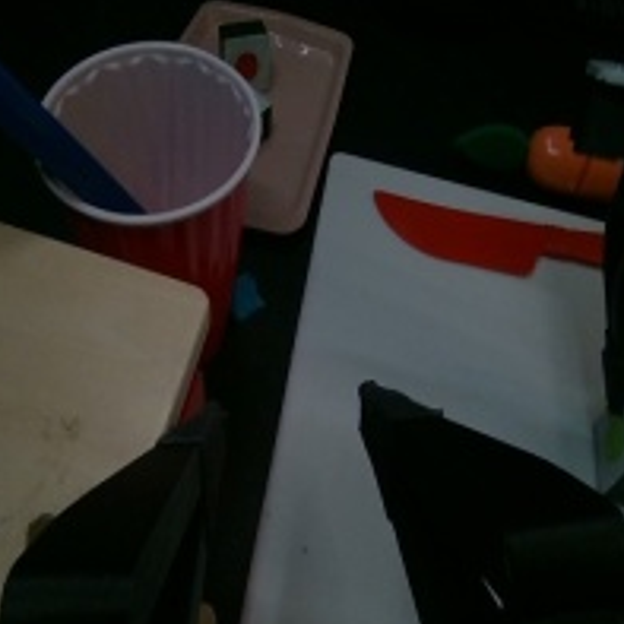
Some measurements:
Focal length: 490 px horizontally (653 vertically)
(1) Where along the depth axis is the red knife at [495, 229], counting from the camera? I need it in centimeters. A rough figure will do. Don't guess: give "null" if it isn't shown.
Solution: That's 34cm.
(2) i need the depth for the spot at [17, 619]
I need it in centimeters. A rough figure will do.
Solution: Maybe 7cm.
